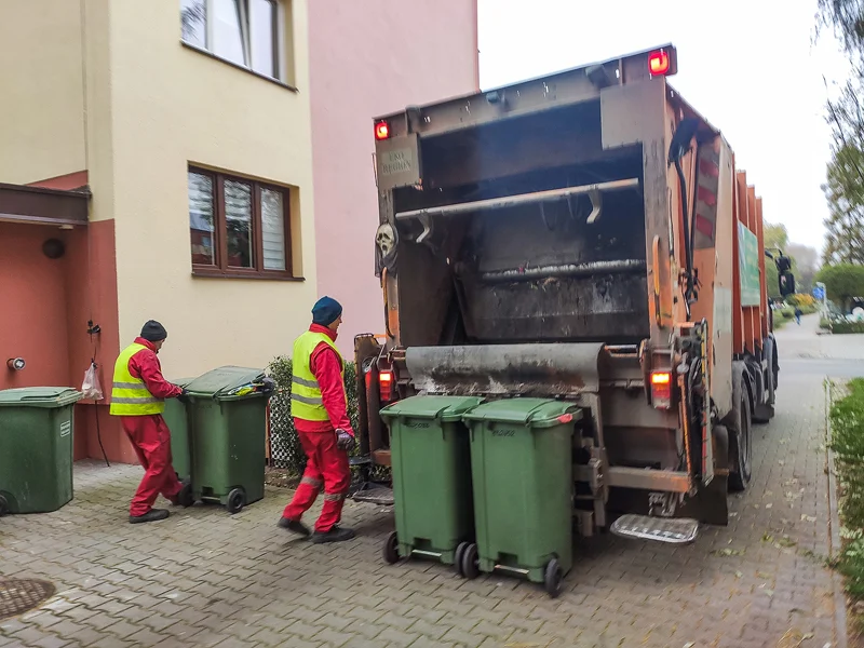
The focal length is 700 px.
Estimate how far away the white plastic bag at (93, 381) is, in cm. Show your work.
Opposite edges: (91, 362), (98, 400)
True size ~ 37.7 cm
Size in the image = sqrt((98 - 91)**2 + (400 - 362)**2) = 39 px
Distance = focal length * true size / size in the image = 700 * 37.7 / 39 = 676.7 cm
